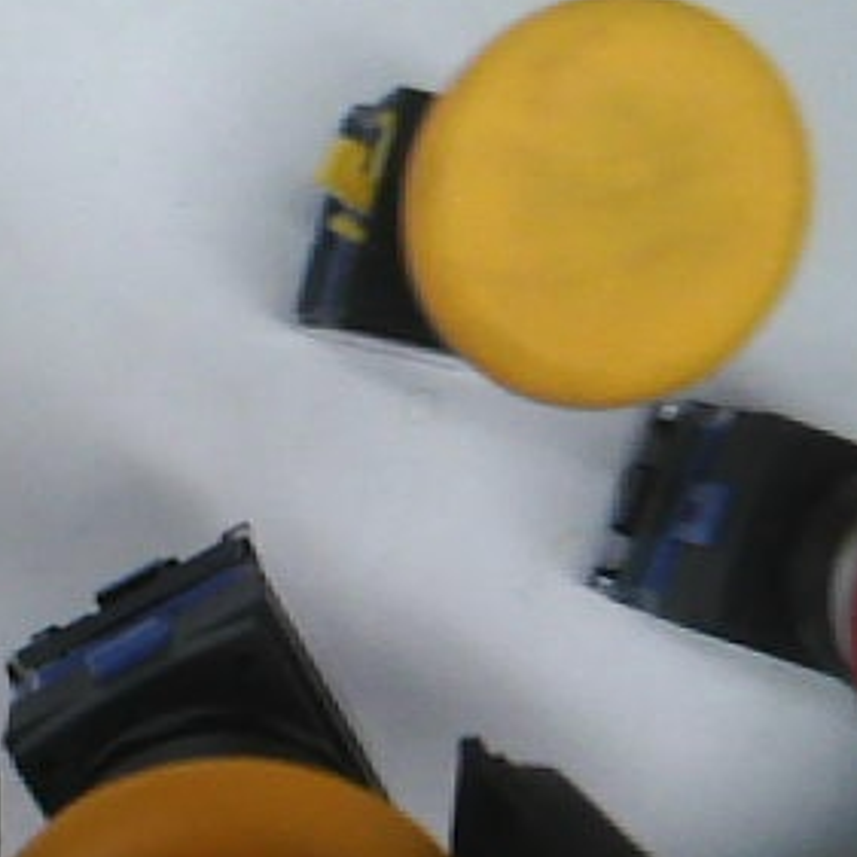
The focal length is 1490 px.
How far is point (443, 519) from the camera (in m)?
0.21
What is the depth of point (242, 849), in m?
0.10
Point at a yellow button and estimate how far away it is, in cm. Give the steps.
Position in the image: (614, 166)
Opposite edges: (461, 350), (758, 52)
Size in pixels = sqrt((758 - 461)^2 + (350 - 52)^2) = 421 px
True size ≈ 3.7 cm
Distance = focal length * true size / size in pixels = 1490 * 3.7 / 421 = 13.1 cm
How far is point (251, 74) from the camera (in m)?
0.20
